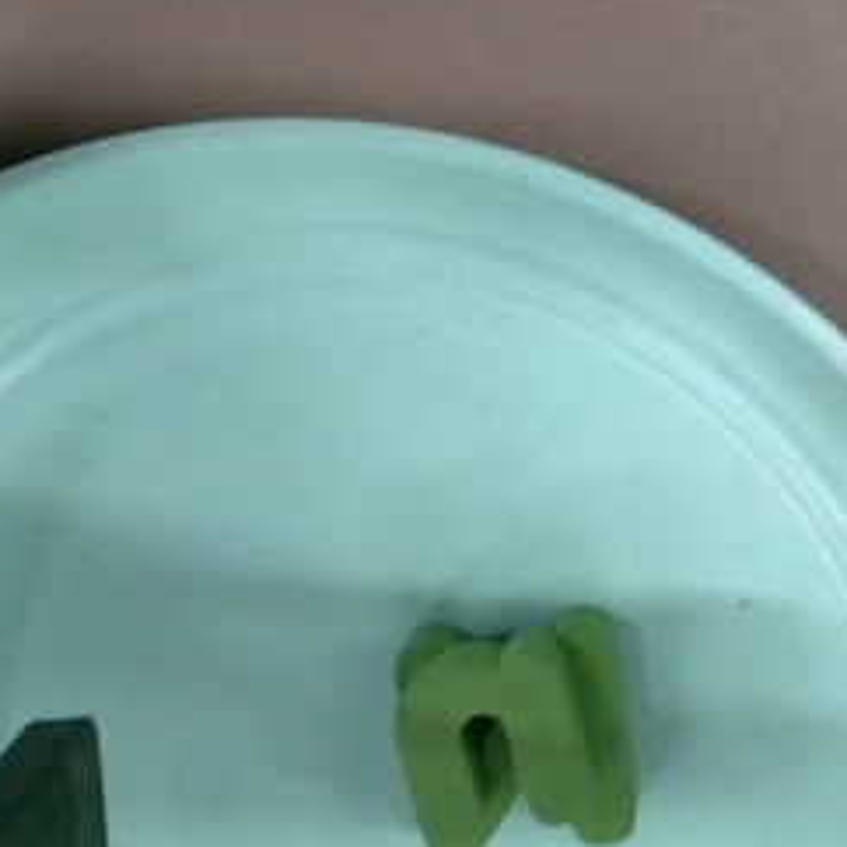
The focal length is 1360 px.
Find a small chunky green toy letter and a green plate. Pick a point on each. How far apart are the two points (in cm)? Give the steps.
Small chunky green toy letter: at (502, 715), depth ≈ 17.4 cm
Green plate: at (201, 411), depth ≈ 18.6 cm
Gap across the image ≈ 5.7 cm
Depth gap = 18.6 - 17.4 = 1.2 cm
Total distance = √(gap across the image² + depth gap²) = √(5.7² + 1.2²) = 5.8 cm
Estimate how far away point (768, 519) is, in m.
0.181
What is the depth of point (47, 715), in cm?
19.2
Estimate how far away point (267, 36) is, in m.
0.187
